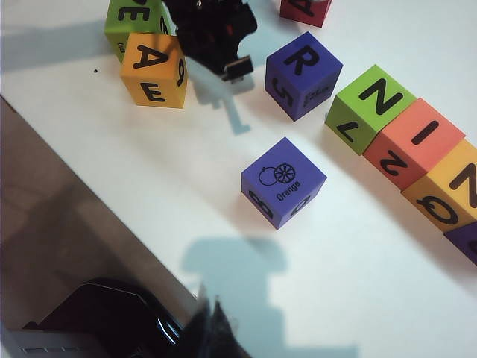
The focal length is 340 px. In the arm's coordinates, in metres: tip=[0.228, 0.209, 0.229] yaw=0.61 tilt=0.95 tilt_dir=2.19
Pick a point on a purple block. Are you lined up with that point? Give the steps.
Purple block: at (282, 180)
Where the gripper would land, going straight down: (235, 317)
Error right in the picture ~ 0.037 m
Error up in the picture ~ 0.105 m
Picture right, in the arm's axes = (cos(yaw), sin(yaw)) = (cos(0.61), sin(0.61)) = (0.820, 0.573)
Picture up, in the arm's axes = (-sin(yaw), cos(yaw)) = (-0.573, 0.820)
Move = error right * picture right + error up * picture up = 0.037 * (0.820, 0.573) + 0.105 * (-0.573, 0.820) = (-0.030, 0.107) m
Goal = tip + move = (0.228, 0.209) + (-0.030, 0.107) = (0.198, 0.316) m
Length of the move = sqrt((-0.030)**2 + 0.107**2) = 0.111 m
Lined up (within 0.02 m)? 0.111 >= 0.02, so no
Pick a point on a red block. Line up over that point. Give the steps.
Red block: at (314, 15)
Where the gripper would land, going straight down: (235, 317)
Error right in the picture ~ 0.079 m
Error up in the picture ~ 0.314 m
Picture right, in the arm's axes = (cos(yaw), sin(yaw)) = (cos(0.61), sin(0.61)) = (0.820, 0.573)
Picture up, in the arm's axes = (-sin(yaw), cos(yaw)) = (-0.573, 0.820)
Move = error right * picture right + error up * picture up = 0.079 * (0.820, 0.573) + 0.314 * (-0.573, 0.820) = (-0.115, 0.303) m
Goal = tip + move = (0.228, 0.209) + (-0.115, 0.303) = (0.113, 0.512) m
Length of the move = sqrt((-0.115)**2 + 0.303**2) = 0.324 m
Lined up before the move (within 0.02 m)? 0.324 >= 0.02, so no
